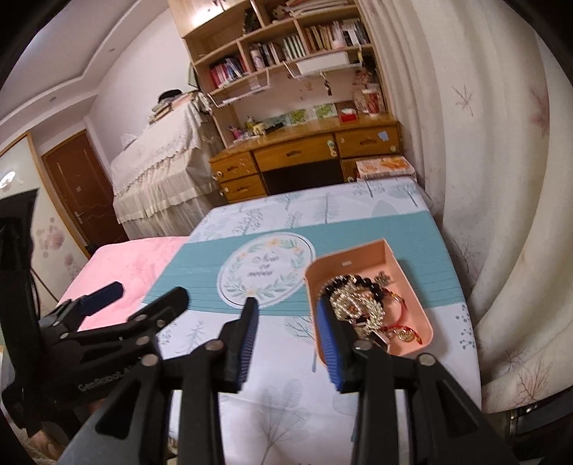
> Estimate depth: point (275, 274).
39.3 centimetres from the camera.
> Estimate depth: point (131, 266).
93.0 centimetres from the camera.
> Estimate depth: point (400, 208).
42.4 centimetres from the camera.
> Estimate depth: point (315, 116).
141.0 centimetres from the camera.
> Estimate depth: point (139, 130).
167.2 centimetres from the camera.
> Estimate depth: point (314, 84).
124.6 centimetres from the camera.
